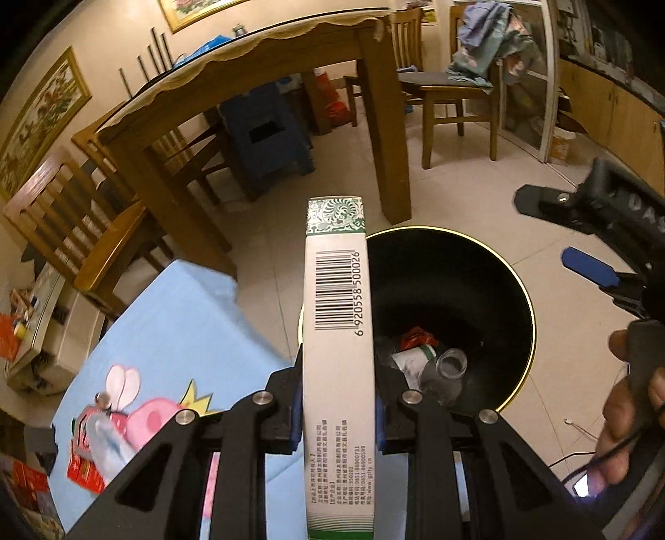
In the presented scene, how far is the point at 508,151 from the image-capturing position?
1.105 meters

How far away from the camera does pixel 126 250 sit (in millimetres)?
586

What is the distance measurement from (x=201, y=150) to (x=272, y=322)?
80.7cm

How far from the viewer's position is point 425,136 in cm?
98.4

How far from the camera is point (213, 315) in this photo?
0.252 metres

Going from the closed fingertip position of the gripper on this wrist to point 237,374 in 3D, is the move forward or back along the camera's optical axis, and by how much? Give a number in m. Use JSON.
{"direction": "forward", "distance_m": 0.073}

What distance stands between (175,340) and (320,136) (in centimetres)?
186.0

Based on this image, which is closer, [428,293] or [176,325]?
[176,325]

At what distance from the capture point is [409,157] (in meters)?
1.220

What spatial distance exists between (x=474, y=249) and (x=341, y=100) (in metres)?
2.005

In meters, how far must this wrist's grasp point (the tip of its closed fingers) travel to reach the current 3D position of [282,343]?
0.666

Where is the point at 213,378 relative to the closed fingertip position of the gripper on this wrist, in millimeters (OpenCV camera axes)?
(-112, 51, 76)

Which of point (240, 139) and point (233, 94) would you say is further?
point (240, 139)

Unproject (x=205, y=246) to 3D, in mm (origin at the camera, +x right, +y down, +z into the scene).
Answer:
(-433, -136, 776)

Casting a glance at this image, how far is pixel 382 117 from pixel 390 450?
0.756m

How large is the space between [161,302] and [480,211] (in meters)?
1.076

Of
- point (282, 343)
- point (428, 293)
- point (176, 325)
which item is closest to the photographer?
point (176, 325)

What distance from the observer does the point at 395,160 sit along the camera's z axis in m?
0.716

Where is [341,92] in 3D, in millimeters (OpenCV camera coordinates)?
(58, -1553, 1610)

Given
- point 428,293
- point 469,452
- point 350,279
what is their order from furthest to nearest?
point 428,293, point 350,279, point 469,452

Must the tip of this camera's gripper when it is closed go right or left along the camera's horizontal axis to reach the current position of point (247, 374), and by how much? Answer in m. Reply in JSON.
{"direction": "left", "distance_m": 0.074}

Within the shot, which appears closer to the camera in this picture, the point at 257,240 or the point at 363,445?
the point at 363,445

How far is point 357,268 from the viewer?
0.315 ft

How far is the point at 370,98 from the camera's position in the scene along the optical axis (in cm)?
56.4

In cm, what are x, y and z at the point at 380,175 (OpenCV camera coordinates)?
(16.0, -37.9, 80.3)

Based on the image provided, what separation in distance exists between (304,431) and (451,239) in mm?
277

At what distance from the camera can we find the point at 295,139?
1.149 m
